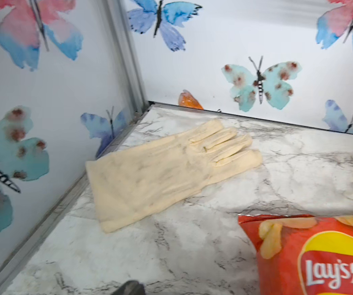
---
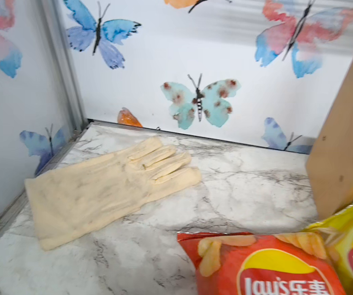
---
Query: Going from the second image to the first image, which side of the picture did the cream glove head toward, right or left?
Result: right
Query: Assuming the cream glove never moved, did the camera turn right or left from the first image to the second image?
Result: right
